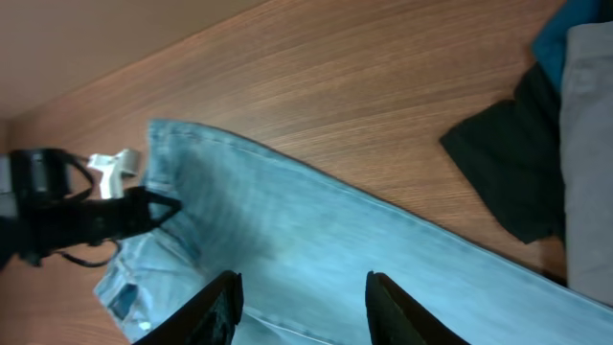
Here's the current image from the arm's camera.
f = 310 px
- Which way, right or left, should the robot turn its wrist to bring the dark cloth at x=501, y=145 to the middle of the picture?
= right
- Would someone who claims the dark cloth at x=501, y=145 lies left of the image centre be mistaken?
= yes
